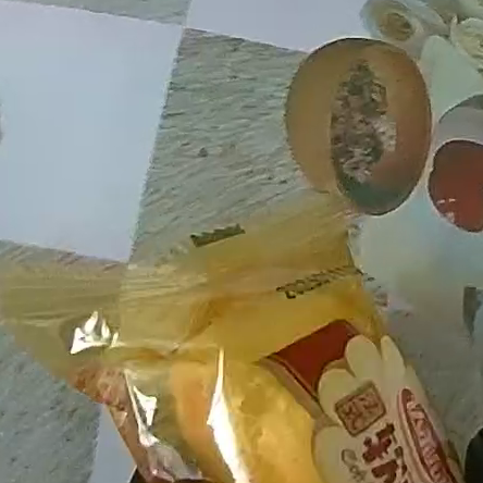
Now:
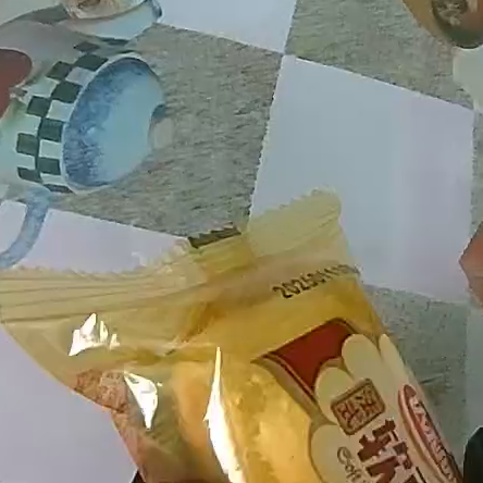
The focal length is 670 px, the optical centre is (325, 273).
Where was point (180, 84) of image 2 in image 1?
out of view
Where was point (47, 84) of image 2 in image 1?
out of view
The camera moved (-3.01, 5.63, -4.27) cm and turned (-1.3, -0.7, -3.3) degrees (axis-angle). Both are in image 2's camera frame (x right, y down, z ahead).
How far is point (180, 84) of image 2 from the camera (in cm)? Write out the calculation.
Match in image 1: out of view, so can't triangulate
Estimated depth ≈ 17.6 cm
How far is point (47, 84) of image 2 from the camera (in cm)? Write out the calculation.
Match in image 1: out of view, so can't triangulate
Estimated depth ≈ 16.5 cm
